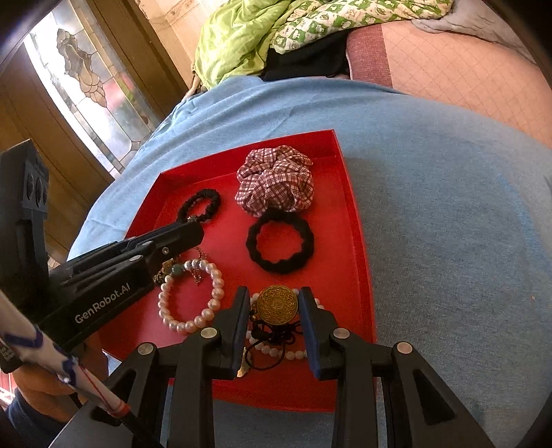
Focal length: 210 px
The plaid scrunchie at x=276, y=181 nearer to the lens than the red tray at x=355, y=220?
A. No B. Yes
A. No
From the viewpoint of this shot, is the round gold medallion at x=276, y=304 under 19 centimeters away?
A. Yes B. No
A. Yes
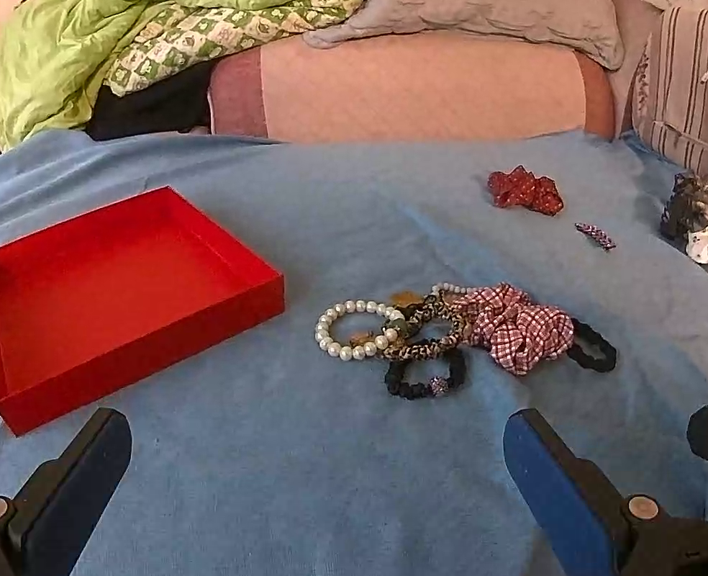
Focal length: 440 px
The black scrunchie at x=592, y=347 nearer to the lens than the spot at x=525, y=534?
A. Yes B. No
B. No
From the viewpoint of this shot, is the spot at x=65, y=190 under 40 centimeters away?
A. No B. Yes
A. No
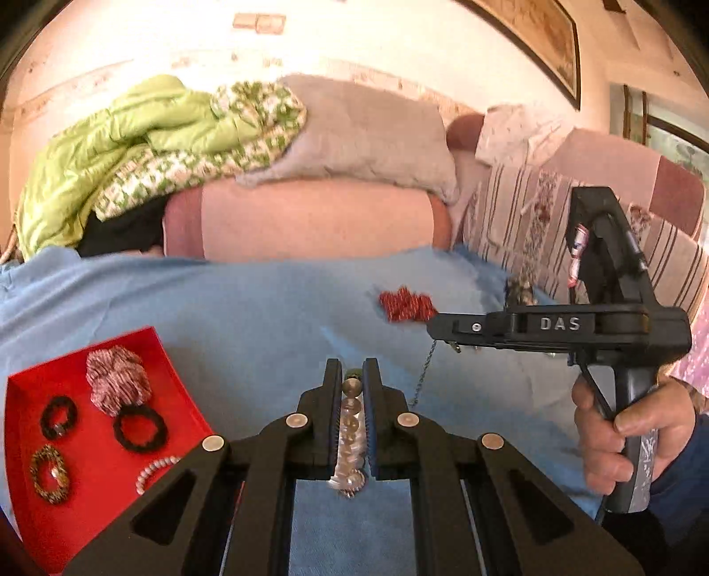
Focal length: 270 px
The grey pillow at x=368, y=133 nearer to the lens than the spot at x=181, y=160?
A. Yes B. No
B. No
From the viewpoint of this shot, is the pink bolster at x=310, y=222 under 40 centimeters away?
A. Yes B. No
B. No
